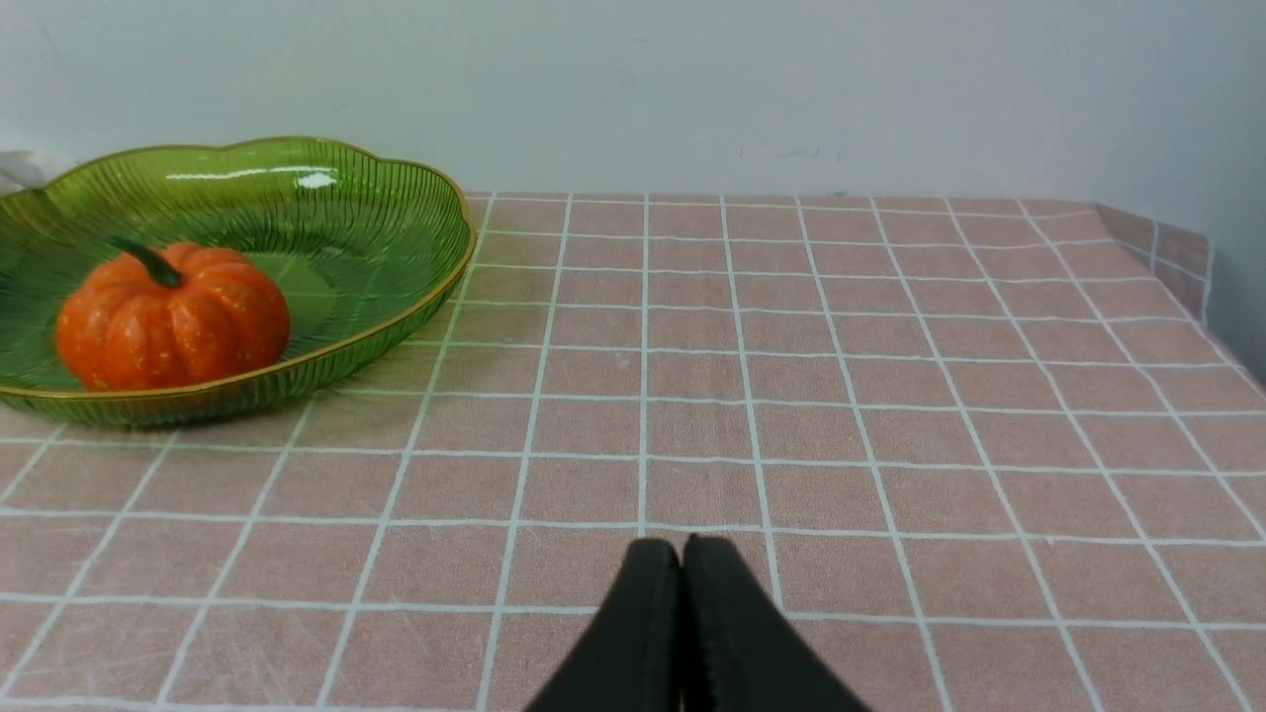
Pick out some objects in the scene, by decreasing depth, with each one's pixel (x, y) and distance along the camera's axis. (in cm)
1. green glass bowl: [363, 248], 48.1 cm
2. orange pumpkin: [184, 313], 34.2 cm

